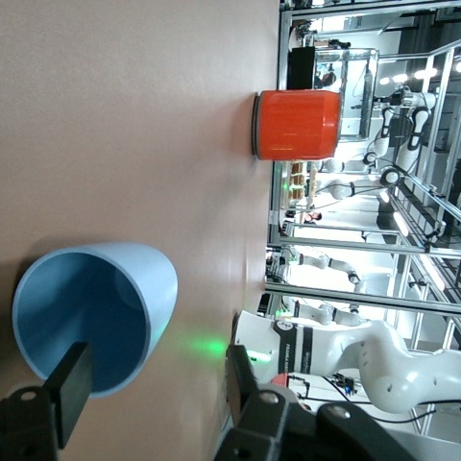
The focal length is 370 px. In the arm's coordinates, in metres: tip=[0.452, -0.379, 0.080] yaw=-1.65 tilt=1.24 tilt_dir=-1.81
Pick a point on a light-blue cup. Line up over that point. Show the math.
Light-blue cup: pixel (106, 295)
Where the gripper would land: (3, 344)
Offset right in the picture ≈ 0.092 m
Offset up in the picture ≈ -0.010 m, ignoring height (the point only appears above the landing spot because of the viewpoint)
Picture right, in the arm's axes = (cos(yaw), sin(yaw)) = (cos(-1.65), sin(-1.65)) = (-0.079, -0.997)
Picture up, in the arm's axes = (-sin(yaw), cos(yaw)) = (0.997, -0.079)
Move = offset right * picture right + offset up * picture up = 0.092 * (-0.079, -0.997) + (-0.010) * (0.997, -0.079) = (-0.017, -0.091) m
Target = tip + move = (0.452, -0.379) + (-0.017, -0.091) = (0.435, -0.470) m
Length of the move = sqrt((-0.017)^2 + (-0.091)^2) = 0.093 m
Lined up already (within 0.02 m)? 0.093 >= 0.02, so no
